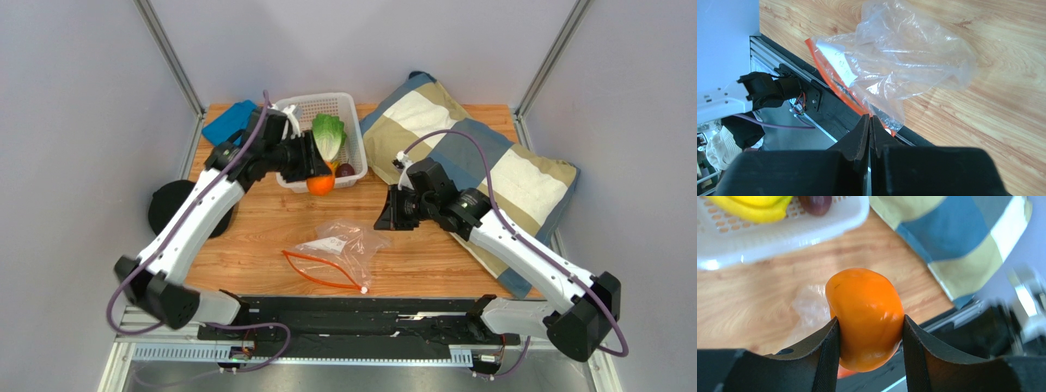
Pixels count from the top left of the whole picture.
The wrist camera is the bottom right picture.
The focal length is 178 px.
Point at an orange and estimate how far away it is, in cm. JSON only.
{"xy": [867, 314], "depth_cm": 11.5}
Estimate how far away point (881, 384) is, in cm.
52.8
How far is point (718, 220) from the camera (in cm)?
26.9
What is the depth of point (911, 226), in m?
0.397
